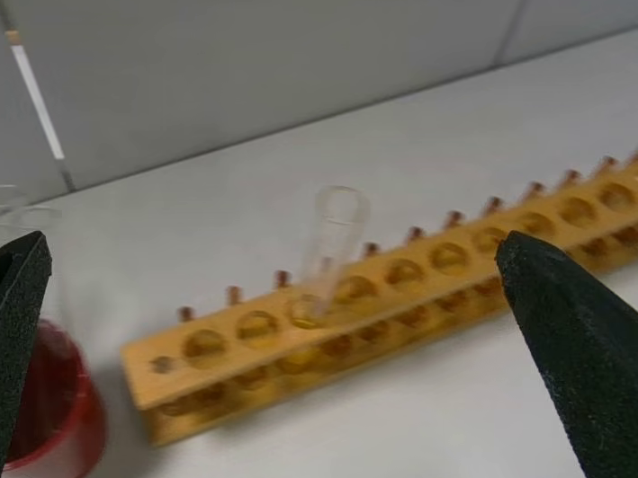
Query: Distance of point (23, 171) relative to point (558, 15)?
A: 0.472 m
B: 0.901 m
C: 1.719 m
Result: A: 0.472 m
Query: Can you tell me which is farther away, point (69, 186) or point (163, 463)?
A: point (163, 463)
B: point (69, 186)
Result: B: point (69, 186)
Query: Depth estimate for point (256, 385), please.
A: 0.054 m
B: 0.190 m
C: 0.101 m
D: 0.358 m
Result: D: 0.358 m
